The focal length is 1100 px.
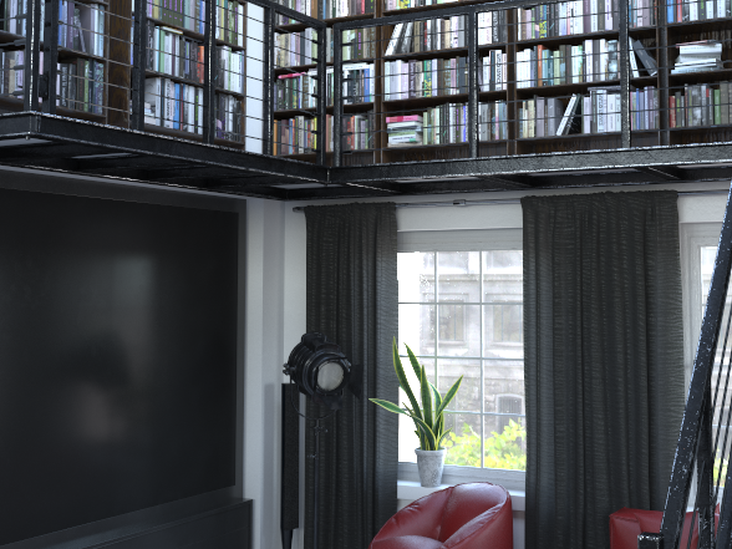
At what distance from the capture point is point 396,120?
22.4ft

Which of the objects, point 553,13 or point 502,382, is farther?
point 502,382

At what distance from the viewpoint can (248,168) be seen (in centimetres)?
557

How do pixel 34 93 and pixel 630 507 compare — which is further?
pixel 630 507

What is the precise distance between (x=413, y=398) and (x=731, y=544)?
428 centimetres

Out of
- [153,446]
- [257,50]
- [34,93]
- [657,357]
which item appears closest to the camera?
[34,93]

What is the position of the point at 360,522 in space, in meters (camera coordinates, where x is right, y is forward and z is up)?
(-0.03, 7.07, -1.55)

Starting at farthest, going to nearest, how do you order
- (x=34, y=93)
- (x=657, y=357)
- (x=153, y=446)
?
(x=153, y=446) → (x=657, y=357) → (x=34, y=93)

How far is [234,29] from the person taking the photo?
6572 mm

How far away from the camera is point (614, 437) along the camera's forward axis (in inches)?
248

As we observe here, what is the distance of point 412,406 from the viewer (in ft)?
22.7

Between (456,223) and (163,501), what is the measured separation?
242 centimetres

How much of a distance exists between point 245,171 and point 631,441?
2639mm

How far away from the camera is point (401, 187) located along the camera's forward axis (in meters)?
7.04

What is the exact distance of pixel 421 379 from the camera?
22.0ft

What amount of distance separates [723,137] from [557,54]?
1.06 metres

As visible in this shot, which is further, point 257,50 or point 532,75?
point 257,50

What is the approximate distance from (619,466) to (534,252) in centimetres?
131

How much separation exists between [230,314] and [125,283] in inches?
40.1

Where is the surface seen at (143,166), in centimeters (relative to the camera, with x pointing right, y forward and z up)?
(-111, 554, 54)

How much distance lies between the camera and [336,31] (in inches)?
247

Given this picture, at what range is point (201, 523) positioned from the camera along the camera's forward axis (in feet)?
22.4

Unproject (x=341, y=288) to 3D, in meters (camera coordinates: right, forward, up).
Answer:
(-0.16, 7.21, -0.09)
